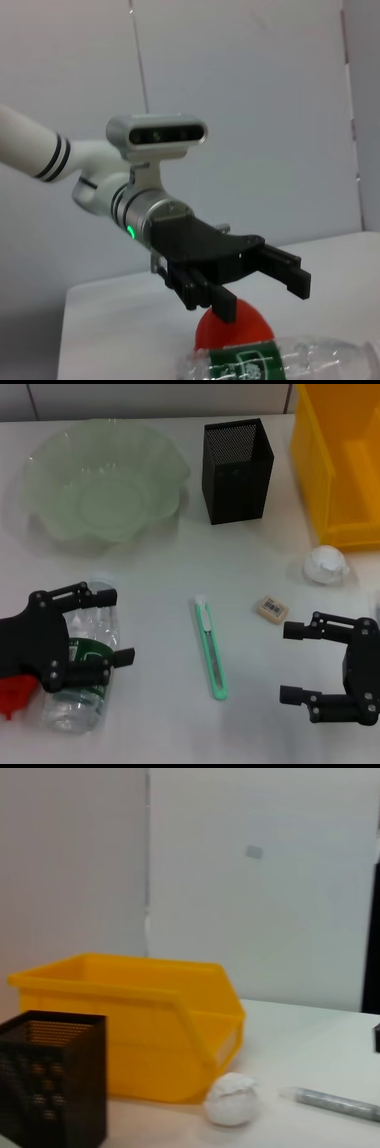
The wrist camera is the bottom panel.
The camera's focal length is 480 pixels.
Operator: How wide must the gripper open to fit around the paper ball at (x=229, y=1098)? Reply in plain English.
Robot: That'd be about 5.0 cm.
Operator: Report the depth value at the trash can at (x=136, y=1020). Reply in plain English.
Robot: Roughly 46.5 cm from the viewpoint.
